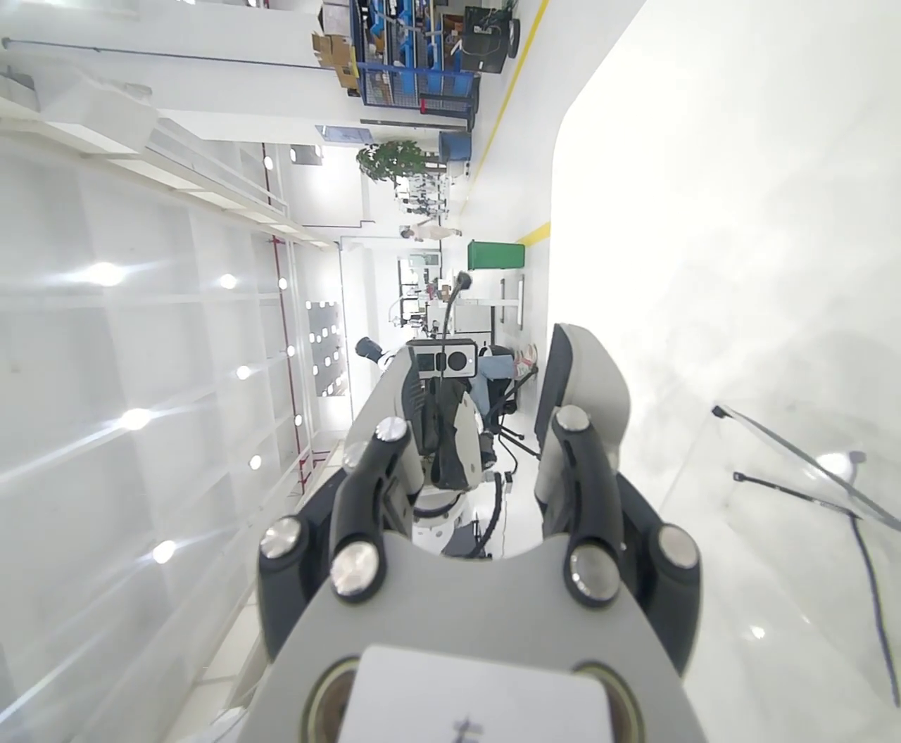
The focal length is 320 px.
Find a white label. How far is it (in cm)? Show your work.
Location: (408, 695)
Edge pixels: (351, 694), (605, 694)
Size in the image = 605 - 351 = 254 px
Actual size ~ 3.6 cm
Distance from the camera = focal length * actual size / size in the image = 320 * 3.6 / 254 = 4.5 cm
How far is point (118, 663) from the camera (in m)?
3.261
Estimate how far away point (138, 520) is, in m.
3.582
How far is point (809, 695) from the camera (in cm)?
14.1
